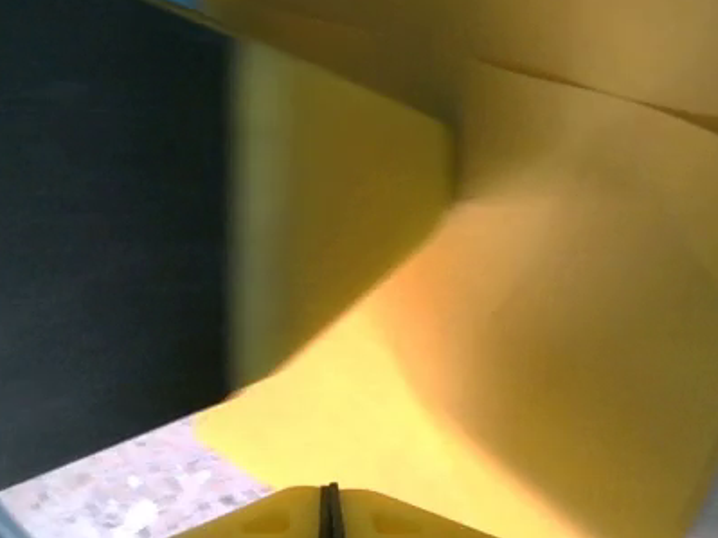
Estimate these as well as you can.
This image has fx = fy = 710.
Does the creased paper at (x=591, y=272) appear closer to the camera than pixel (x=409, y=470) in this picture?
Yes.

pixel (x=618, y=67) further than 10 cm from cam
No.

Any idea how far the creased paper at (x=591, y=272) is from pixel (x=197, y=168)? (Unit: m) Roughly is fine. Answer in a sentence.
The real-world distance between the creased paper at (x=591, y=272) and pixel (x=197, y=168) is approximately 0.05 m.

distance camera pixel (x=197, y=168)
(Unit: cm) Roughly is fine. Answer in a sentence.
Along the camera's viewing axis, pixel (x=197, y=168) is 6 cm out.

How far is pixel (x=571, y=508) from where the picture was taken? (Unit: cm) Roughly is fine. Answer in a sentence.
Pixel (x=571, y=508) sits 10 cm from the camera.

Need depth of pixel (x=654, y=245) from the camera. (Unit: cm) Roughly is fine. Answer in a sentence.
Relative to the camera, pixel (x=654, y=245) sits at a depth of 8 cm.

